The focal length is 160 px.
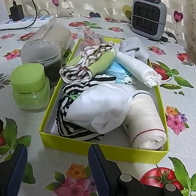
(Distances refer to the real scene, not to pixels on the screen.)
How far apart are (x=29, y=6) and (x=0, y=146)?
0.654 metres

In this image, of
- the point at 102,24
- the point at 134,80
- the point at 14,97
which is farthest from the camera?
the point at 102,24

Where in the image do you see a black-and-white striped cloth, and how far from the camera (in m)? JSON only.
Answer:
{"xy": [70, 126], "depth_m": 0.188}

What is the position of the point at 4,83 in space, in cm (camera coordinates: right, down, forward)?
(-18.3, -3.1, 27.2)

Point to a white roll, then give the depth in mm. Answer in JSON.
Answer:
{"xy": [136, 67], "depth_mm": 233}

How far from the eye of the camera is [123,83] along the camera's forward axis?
260mm

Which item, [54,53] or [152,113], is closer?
[152,113]

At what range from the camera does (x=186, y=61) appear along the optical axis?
1.302 ft

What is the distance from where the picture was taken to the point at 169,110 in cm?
25.4

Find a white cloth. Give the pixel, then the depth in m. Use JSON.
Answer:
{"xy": [103, 105], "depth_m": 0.161}

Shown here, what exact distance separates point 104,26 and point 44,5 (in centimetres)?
29.5

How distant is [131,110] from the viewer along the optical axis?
186 mm

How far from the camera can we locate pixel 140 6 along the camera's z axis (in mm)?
440

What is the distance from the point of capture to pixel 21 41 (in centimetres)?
42.3

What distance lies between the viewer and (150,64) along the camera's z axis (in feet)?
0.950

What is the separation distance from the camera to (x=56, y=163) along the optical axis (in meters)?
0.172

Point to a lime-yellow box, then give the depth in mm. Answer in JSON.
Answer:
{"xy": [74, 146], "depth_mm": 172}

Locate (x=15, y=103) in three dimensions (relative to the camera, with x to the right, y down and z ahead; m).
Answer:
(-0.136, 0.008, 0.237)

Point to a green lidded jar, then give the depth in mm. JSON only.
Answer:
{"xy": [30, 87], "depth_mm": 192}

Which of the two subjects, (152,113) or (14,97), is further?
(14,97)

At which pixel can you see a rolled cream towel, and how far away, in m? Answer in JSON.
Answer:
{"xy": [147, 123], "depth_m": 0.167}

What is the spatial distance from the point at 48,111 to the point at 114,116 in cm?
8.5

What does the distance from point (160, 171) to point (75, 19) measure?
61.6 centimetres
